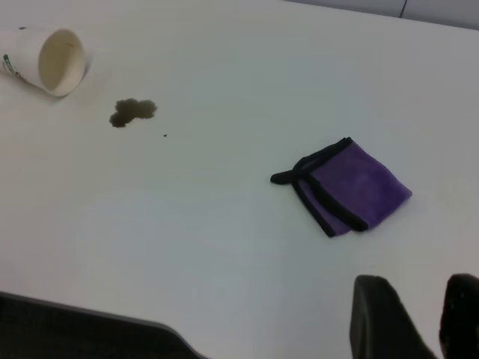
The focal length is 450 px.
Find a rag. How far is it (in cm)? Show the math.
Position in the image: (352, 184)
Endpoints: (309, 155), (379, 223)
Apparent span = sqrt((379 - 309)^2 + (223 - 155)^2) = 98 px
Real span ≈ 11.8 cm
Distance from the camera = focal length * real span / apparent span = 450 * 11.8 / 98 = 54.2 cm
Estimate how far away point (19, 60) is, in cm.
59.9
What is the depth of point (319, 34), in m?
0.715
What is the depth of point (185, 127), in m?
0.607
